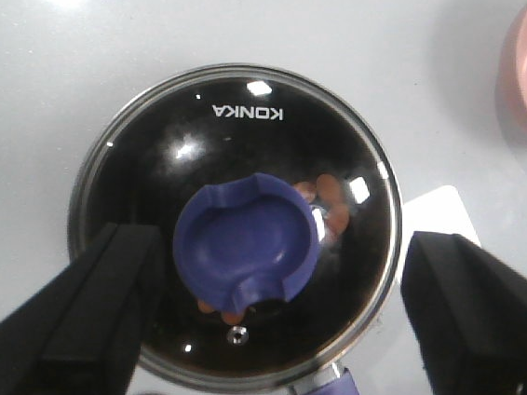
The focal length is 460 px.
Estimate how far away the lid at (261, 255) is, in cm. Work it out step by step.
Actual span ≈ 17.0 cm
Edges: (152, 88), (330, 362)
Span in pixels = √((330 − 152)² + (362 − 88)²) = 327 px
Depth = focal length × actual span ÷ span in pixels = 460 × 17.0 ÷ 327 = 23.9 cm
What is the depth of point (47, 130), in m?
0.311
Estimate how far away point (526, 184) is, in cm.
34.7
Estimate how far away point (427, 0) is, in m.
0.341
